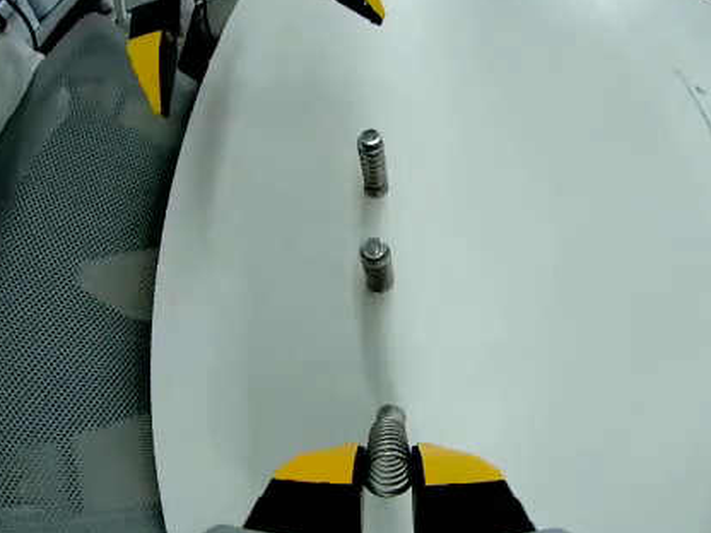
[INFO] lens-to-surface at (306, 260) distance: 24.1 centimeters
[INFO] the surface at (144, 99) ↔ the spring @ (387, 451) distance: 34.5 centimeters
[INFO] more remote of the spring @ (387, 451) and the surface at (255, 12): the surface at (255, 12)
